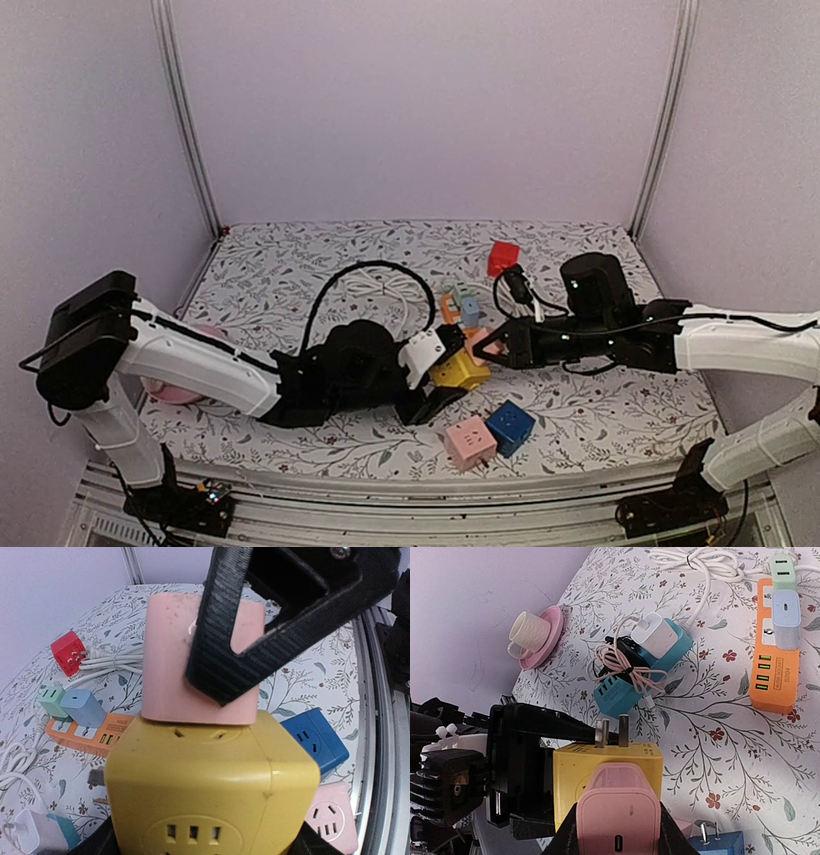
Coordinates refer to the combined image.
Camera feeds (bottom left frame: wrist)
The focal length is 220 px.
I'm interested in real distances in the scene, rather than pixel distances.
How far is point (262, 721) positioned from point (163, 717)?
0.037 m

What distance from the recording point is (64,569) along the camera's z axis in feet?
1.473

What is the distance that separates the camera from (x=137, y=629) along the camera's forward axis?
439 mm

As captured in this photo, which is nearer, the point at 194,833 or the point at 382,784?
the point at 194,833

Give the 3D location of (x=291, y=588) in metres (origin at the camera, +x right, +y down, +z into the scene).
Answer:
(0.040, -0.050, 0.086)

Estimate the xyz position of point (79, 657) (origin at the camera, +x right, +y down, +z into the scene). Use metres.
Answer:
(-0.236, -0.079, 0.367)

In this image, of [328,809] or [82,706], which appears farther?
[82,706]

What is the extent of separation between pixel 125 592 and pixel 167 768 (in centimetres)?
71.9

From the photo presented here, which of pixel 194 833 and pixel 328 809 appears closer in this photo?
pixel 194 833

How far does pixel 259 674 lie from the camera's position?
63 millimetres

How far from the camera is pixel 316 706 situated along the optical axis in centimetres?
25.6

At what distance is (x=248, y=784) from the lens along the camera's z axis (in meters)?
0.048

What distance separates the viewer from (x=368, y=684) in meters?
0.269

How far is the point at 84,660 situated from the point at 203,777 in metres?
0.374

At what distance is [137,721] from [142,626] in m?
0.416

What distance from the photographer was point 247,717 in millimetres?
71

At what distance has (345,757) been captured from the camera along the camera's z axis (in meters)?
0.152
